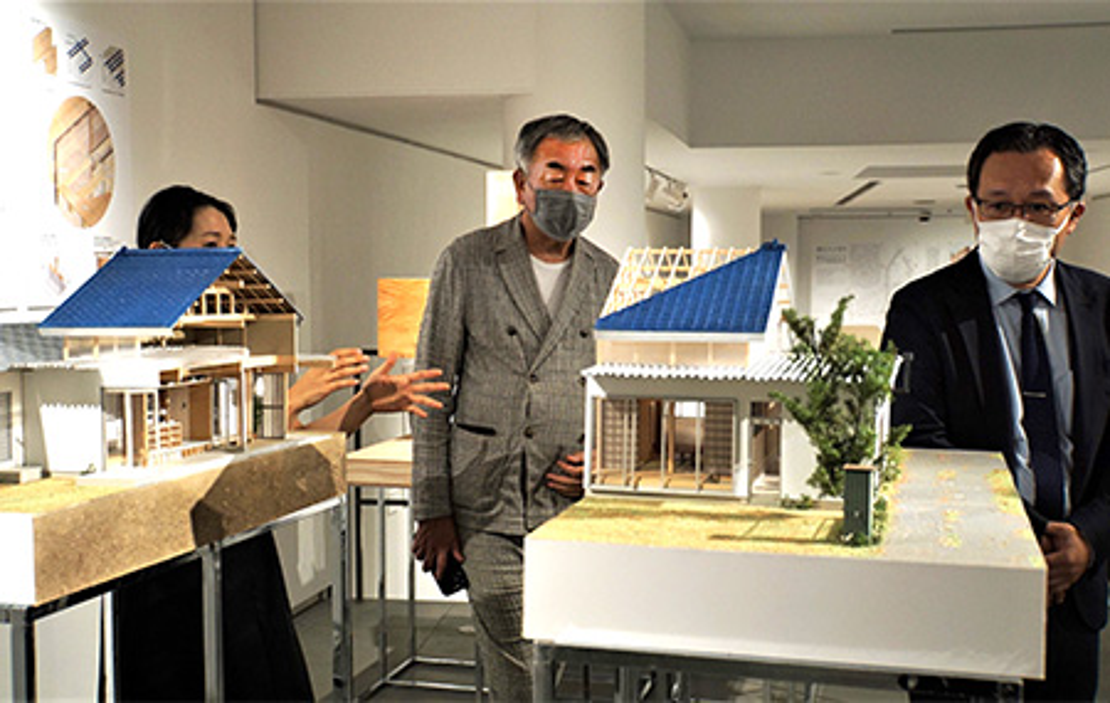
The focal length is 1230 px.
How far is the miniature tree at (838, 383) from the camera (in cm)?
233.8
